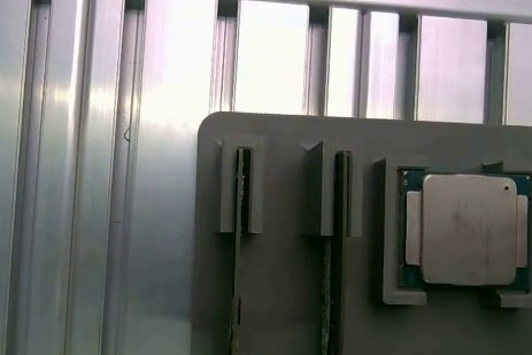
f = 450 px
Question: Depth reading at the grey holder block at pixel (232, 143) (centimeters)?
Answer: 16.7cm

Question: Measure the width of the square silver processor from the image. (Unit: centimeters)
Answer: 3.8cm

